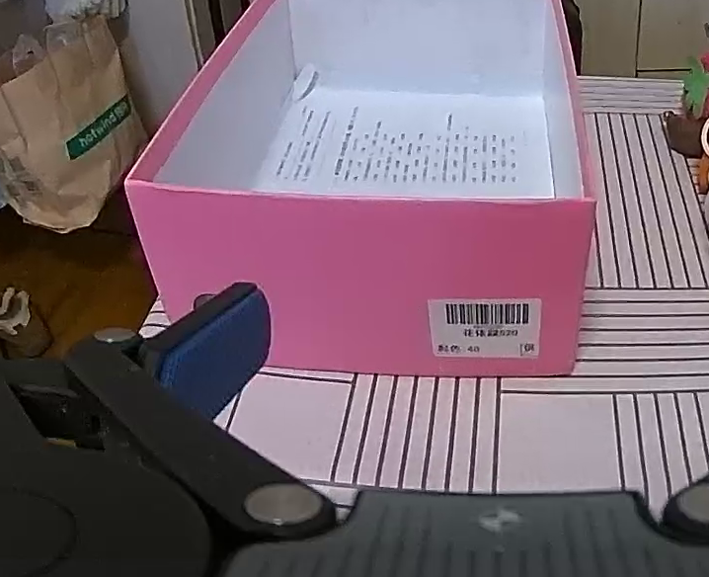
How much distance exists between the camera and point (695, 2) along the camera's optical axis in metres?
1.136

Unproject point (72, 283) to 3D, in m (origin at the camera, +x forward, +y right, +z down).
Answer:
(1.477, -0.594, 0.013)

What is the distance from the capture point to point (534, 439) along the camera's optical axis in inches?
13.01

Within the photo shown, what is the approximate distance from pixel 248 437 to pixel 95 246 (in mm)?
1323

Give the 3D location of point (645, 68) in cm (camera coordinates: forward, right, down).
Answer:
(124.1, 53.5, -39.8)

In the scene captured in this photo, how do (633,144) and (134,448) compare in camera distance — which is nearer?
(134,448)

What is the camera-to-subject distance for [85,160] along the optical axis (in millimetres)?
1298

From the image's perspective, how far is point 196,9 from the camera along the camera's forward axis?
140.4 centimetres

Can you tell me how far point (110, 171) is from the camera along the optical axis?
1.344 meters

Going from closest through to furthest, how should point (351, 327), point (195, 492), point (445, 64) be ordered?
point (195, 492)
point (351, 327)
point (445, 64)

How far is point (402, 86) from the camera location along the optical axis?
0.564 meters

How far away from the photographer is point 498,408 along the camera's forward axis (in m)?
0.347

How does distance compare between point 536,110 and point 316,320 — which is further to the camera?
point 536,110

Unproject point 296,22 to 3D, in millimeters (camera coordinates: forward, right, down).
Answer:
(544, -49, -203)

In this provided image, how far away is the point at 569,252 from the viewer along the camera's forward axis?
296 millimetres

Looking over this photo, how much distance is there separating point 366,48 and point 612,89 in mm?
204

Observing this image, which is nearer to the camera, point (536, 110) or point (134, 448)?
point (134, 448)

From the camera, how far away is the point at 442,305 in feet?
1.073

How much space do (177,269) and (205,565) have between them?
298 mm

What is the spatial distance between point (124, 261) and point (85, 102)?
36.2 cm

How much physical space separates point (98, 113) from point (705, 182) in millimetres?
1157

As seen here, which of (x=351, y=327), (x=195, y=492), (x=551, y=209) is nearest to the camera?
(x=195, y=492)

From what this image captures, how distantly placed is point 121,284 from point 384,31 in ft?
3.506
